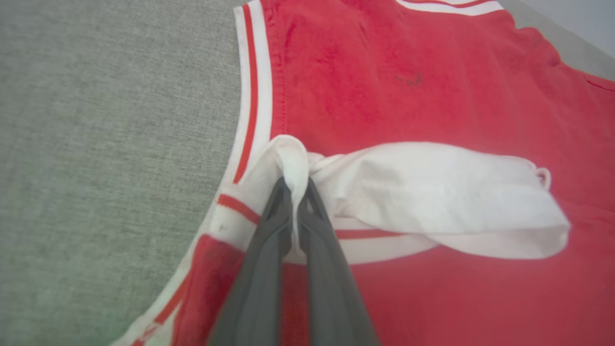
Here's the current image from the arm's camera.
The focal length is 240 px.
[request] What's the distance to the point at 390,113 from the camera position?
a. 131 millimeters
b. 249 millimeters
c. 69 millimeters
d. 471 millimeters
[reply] a.
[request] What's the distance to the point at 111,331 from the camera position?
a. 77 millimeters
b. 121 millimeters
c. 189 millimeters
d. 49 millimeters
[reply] a.
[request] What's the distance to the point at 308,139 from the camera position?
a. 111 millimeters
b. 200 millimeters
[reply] a.
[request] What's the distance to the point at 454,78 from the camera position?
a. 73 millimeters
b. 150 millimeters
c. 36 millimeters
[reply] b.
